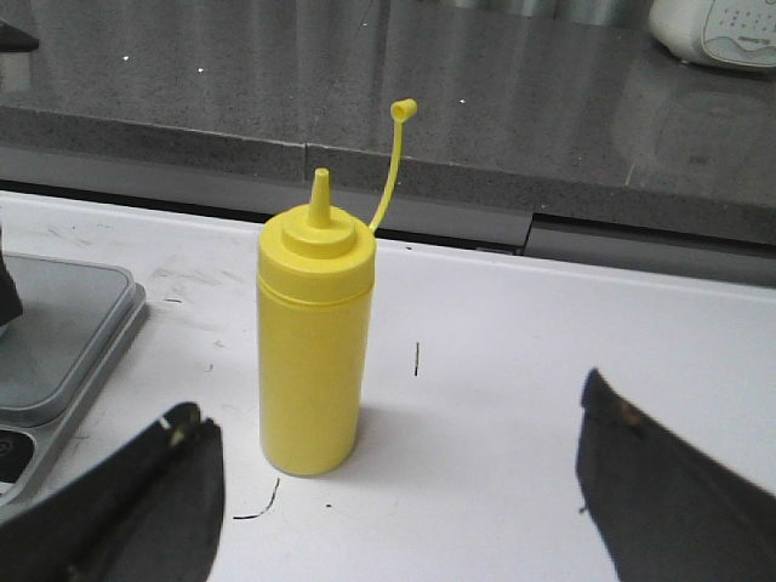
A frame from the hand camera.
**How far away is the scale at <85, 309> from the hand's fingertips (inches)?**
15.0in.

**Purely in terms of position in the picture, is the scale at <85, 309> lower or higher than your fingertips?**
Higher.

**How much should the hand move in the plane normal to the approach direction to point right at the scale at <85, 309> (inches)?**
Left: 8.6in, down: 4.0in.

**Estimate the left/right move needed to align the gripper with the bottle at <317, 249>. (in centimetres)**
Left: 3.7cm.

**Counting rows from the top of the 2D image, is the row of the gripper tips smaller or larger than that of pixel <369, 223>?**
Larger.

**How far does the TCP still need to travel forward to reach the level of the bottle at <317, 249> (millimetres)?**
176mm.

